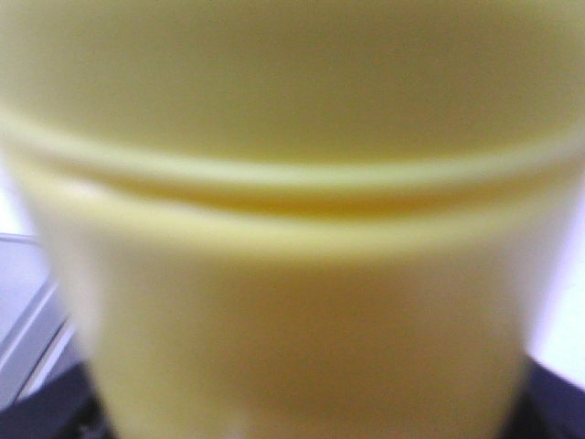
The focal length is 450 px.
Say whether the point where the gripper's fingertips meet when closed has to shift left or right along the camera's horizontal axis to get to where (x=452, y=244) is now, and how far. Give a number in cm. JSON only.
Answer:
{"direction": "right", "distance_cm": 4.4}

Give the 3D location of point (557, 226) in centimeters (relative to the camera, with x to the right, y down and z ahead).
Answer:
(11.3, 0.7, 19.6)

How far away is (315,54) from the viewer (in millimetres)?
222

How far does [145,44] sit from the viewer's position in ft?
0.746

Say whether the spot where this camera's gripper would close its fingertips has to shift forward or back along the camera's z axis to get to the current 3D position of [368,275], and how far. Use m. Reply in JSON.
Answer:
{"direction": "back", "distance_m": 0.018}

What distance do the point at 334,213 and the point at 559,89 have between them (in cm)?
14.0

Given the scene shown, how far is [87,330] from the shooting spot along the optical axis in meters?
0.109

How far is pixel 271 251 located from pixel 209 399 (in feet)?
0.119

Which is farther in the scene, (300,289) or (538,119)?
(538,119)

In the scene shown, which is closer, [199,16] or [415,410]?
[415,410]

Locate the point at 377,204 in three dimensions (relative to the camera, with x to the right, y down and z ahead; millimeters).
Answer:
(23, -2, 128)

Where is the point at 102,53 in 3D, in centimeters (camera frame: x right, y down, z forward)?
(-9.9, -8.0, 23.1)

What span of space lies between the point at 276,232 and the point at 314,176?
0.031 meters

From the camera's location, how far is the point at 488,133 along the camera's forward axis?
0.180 m

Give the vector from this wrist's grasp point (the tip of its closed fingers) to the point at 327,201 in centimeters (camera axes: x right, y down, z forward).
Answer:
(0.8, -3.4, 0.7)

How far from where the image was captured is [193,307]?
93 mm

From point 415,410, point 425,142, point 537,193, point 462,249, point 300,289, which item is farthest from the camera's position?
point 537,193

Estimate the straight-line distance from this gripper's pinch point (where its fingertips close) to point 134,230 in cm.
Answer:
5.1

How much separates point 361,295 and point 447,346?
0.065ft

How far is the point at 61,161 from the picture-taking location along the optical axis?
0.145m

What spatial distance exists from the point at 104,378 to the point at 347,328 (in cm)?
4.5

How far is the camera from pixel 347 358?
0.259ft

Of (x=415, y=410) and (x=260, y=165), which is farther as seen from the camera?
(x=260, y=165)

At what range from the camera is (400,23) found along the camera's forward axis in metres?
0.176

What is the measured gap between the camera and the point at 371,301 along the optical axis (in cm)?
9.1

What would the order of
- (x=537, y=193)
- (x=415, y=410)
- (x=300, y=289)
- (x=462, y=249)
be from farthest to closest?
(x=537, y=193), (x=462, y=249), (x=300, y=289), (x=415, y=410)

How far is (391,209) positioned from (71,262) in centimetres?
9.5
